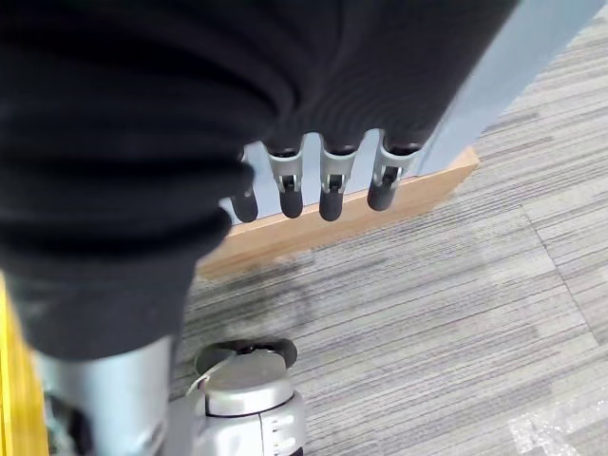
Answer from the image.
- Need depth of the spot at (285, 439) from the camera. Use mm. Just the number.
= 249
- Need depth of the spot at (546, 419) from the camera. Use mm. Just the number.
= 476
- Need depth of the spot at (367, 243) from the camera. Use mm. Just the number.
= 570
- Need depth of the spot at (323, 29) from the camera. Use mm. Just the number.
= 61
- Need depth of the spot at (416, 15) from the camera. Use mm. Just the number.
= 67
